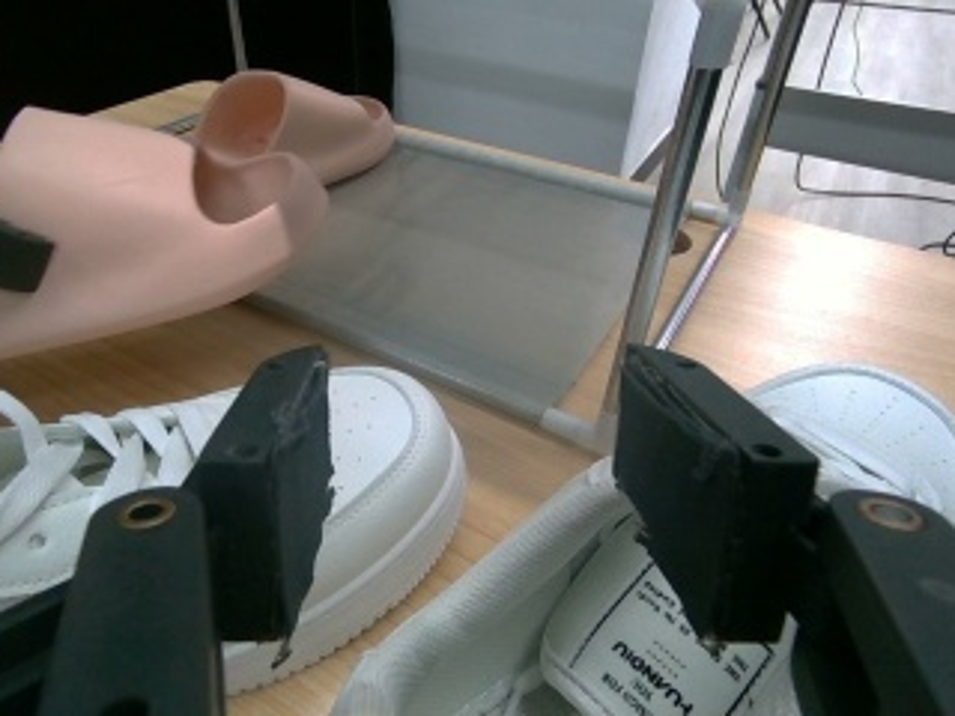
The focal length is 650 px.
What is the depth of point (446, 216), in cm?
46.1
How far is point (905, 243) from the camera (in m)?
1.728
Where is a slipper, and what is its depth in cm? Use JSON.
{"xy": [177, 222], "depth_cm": 27.6}
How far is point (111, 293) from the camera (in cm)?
27.3
